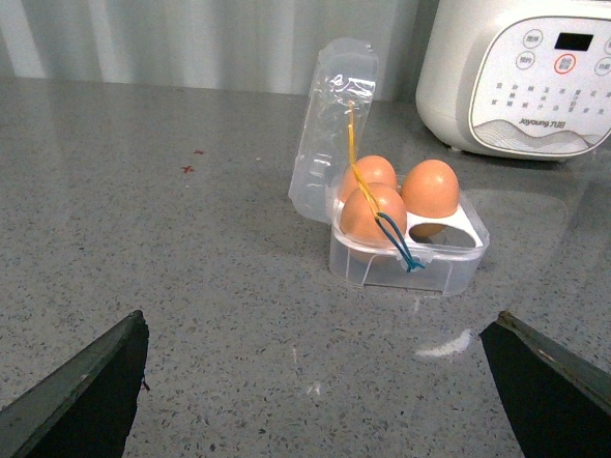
Prompt: Which way, and how far, should the hand shift sideways to be centered on the white rice cooker in cm? Digits only. Positive means right.
Response: 22.9

Prompt: Work out how far left or right the egg at (375, 168) is from the claw. [cm] Digits only. Positive means right.
Response: 5.9

Prompt: Checking: how far is the white rice cooker from my camera right now in cm? Digits only.
Response: 41.1

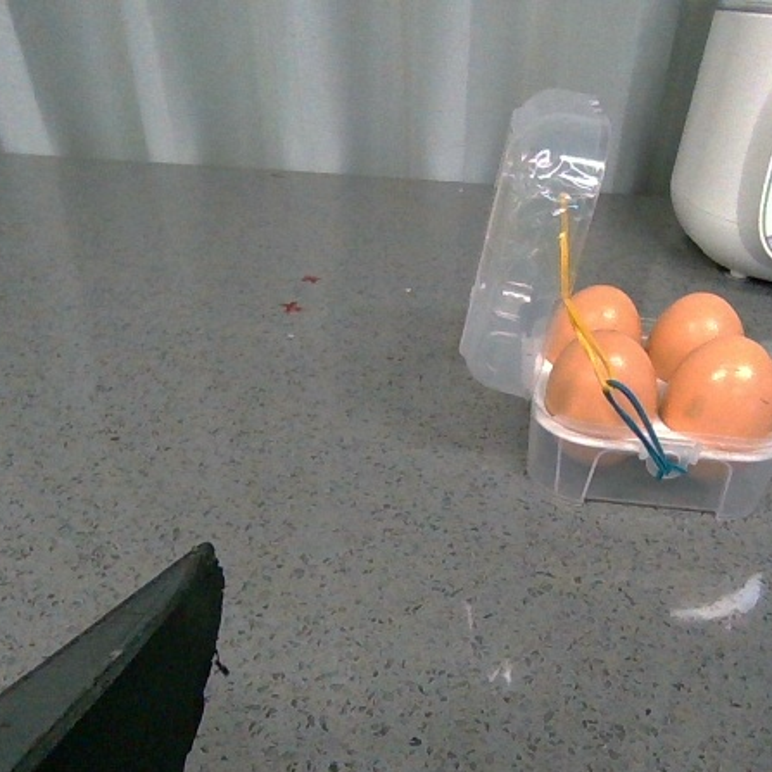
Prompt: Which way, and how far, should the hand shift sideways to be centered on the egg at (724, 392) in cm? Digits only. Count right as positive.
Response: 9.3

Prompt: Checking: how far is the egg at (724, 392) from my camera right now in cm? Digits only.
Response: 24.6

